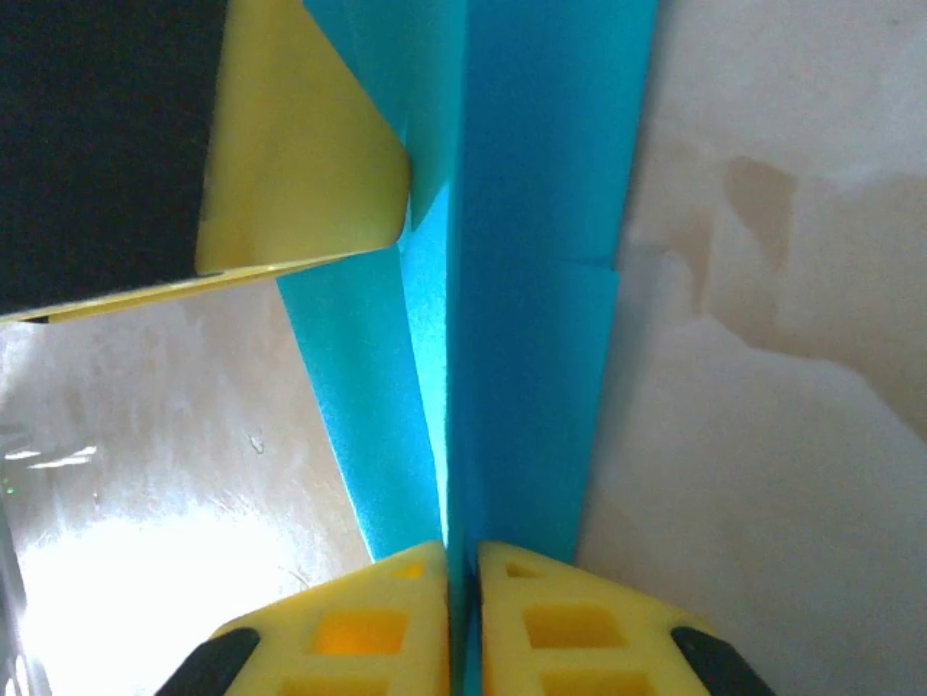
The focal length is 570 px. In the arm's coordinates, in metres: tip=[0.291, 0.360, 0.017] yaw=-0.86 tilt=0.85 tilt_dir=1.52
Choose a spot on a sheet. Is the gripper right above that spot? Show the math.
Sheet: at (536, 292)
Going straight down, the gripper lands at: (488, 562)
Gap right in the image ≈ 0.014 m
Gap up in the image ≈ 0.044 m
Image right, in the arm's axes = (cos(yaw), sin(yaw)) = (cos(-0.86), sin(-0.86)) = (0.652, -0.758)
Image up, in the arm's axes = (-sin(yaw), cos(yaw)) = (0.758, 0.652)
Move = gap right · image right + gap up · image up = 0.014 · (0.652, -0.758) + 0.044 · (0.758, 0.652) = (0.042, 0.018) m
New position = tip + move = (0.291, 0.360) + (0.042, 0.018) = (0.333, 0.378) m
Distance to move = √(0.042² + 0.018²) = 0.046 m
Lined up (within 0.02 m)? 0.046 ≥ 0.02, so no
